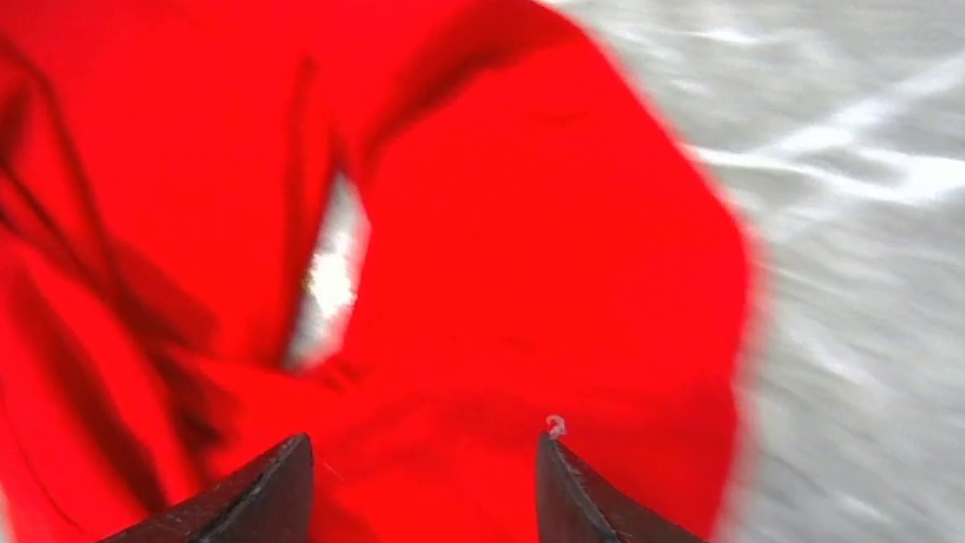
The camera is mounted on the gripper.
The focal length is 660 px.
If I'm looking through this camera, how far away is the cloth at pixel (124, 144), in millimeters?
239
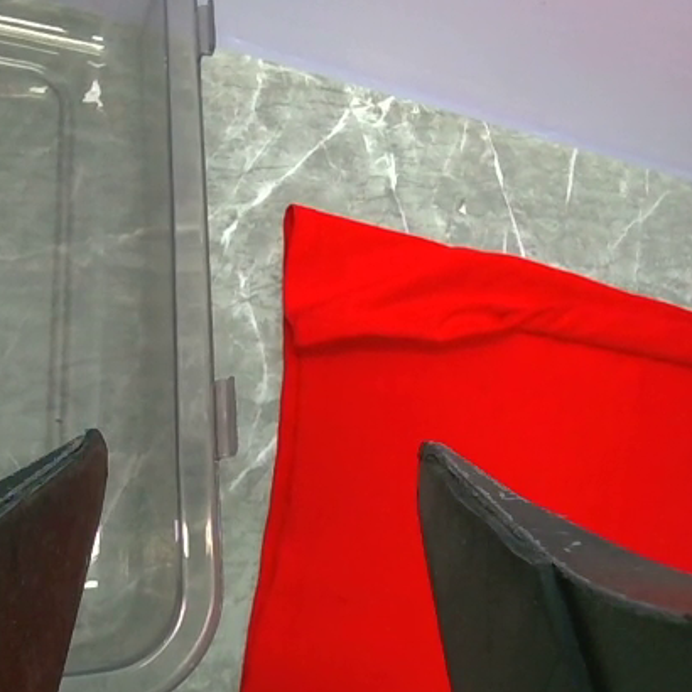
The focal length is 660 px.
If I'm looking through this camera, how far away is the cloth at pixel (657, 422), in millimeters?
485
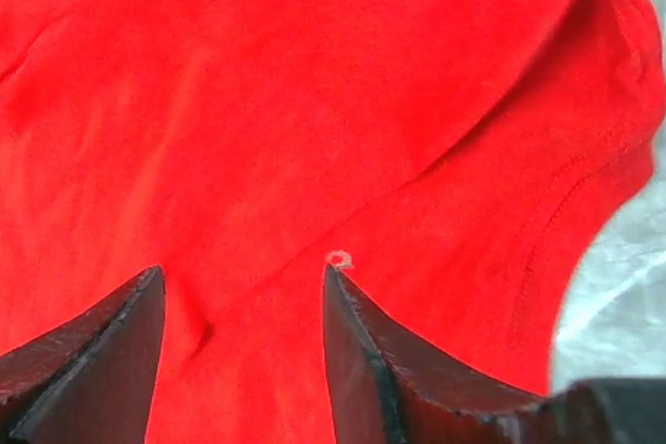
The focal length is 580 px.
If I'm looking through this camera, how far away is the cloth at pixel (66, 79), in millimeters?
271
